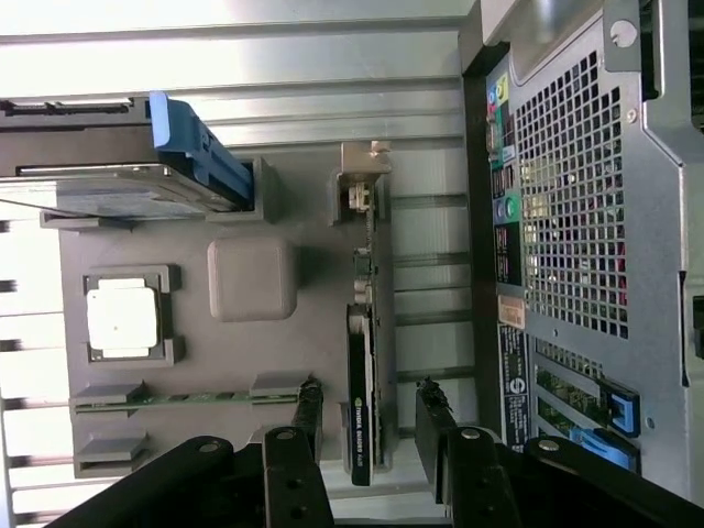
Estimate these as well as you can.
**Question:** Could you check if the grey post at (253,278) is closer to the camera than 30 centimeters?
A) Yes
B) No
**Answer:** A

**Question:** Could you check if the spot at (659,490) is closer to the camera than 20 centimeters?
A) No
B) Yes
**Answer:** B

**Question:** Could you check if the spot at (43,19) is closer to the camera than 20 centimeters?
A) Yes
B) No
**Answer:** B

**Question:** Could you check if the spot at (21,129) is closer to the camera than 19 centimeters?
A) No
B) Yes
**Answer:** B

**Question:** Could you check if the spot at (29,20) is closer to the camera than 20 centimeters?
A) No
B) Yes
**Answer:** A

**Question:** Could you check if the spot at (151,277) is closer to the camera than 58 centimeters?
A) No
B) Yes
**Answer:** B

